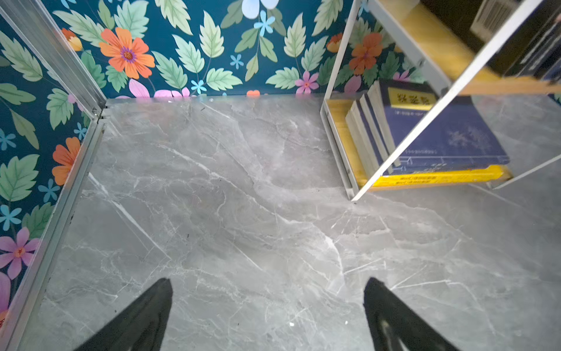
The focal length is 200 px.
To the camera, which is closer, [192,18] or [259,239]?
[259,239]

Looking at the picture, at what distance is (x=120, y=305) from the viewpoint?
241 millimetres

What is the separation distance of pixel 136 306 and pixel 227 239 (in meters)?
0.219

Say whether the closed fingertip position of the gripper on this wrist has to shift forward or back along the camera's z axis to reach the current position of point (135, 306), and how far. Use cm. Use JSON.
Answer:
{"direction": "back", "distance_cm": 1.9}

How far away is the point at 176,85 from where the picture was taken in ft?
1.440

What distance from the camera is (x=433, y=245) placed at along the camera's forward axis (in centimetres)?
30.7

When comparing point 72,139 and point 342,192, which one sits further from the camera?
point 72,139

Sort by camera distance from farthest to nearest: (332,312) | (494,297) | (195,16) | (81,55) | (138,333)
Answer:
(81,55) > (195,16) > (494,297) > (332,312) > (138,333)

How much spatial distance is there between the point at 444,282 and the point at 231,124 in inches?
16.86

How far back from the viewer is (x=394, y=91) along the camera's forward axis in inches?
11.74

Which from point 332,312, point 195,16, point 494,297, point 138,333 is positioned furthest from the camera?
point 195,16

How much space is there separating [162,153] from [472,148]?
49.7cm

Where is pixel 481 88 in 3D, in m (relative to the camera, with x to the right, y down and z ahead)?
(0.181, -0.071, 0.166)

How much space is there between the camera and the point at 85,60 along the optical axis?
377mm

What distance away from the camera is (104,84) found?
0.417 metres

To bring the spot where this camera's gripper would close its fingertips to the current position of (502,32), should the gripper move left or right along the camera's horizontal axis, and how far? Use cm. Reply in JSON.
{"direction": "right", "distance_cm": 14.8}

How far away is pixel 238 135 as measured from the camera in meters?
0.390

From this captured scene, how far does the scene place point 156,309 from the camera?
80mm

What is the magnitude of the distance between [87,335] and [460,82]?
0.435 metres

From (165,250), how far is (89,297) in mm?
95

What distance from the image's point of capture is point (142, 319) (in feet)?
0.236

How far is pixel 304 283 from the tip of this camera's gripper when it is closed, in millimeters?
199

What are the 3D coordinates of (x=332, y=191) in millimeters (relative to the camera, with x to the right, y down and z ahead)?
(110, 23, 342)

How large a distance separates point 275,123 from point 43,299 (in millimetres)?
416

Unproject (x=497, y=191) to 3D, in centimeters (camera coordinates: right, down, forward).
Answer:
(43.0, 2.5, 36.9)

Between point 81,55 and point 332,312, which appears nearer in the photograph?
point 332,312

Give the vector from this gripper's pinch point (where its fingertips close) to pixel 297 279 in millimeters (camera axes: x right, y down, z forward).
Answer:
(40, 81, 175)
